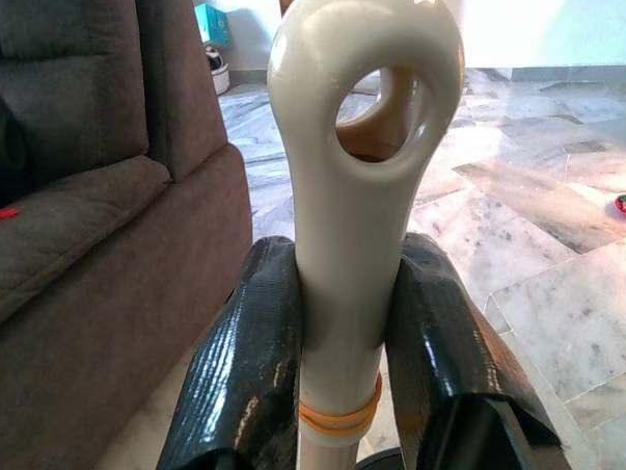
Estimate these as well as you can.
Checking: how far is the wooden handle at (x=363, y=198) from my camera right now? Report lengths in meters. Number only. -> 0.067
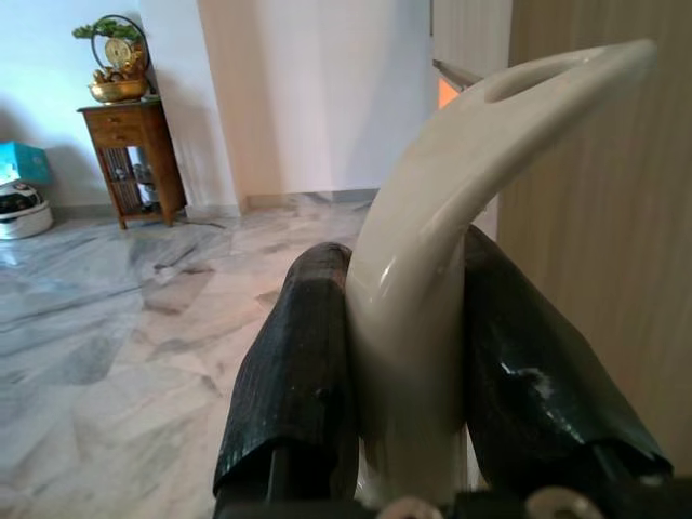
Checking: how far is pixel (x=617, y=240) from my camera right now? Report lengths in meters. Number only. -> 0.510
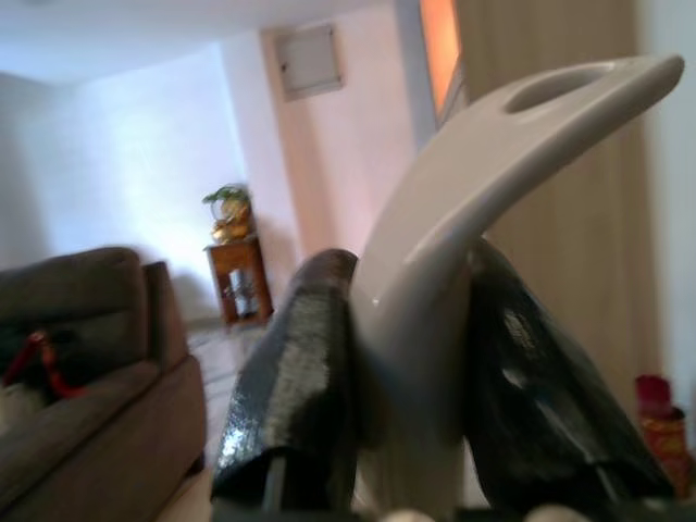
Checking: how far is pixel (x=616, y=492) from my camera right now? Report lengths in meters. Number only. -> 0.064
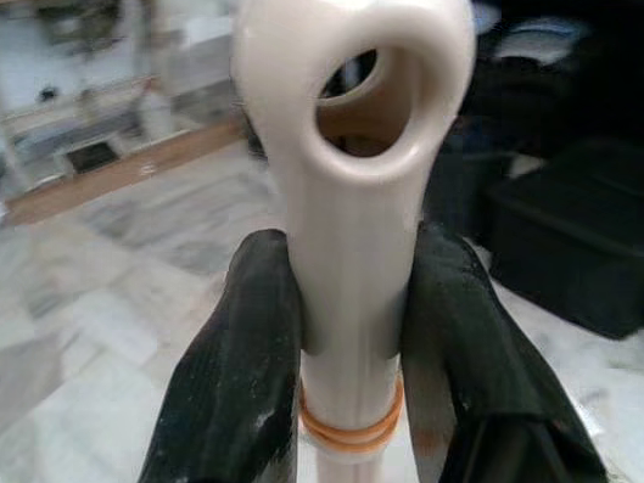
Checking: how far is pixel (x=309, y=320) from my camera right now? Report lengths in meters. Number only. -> 0.087
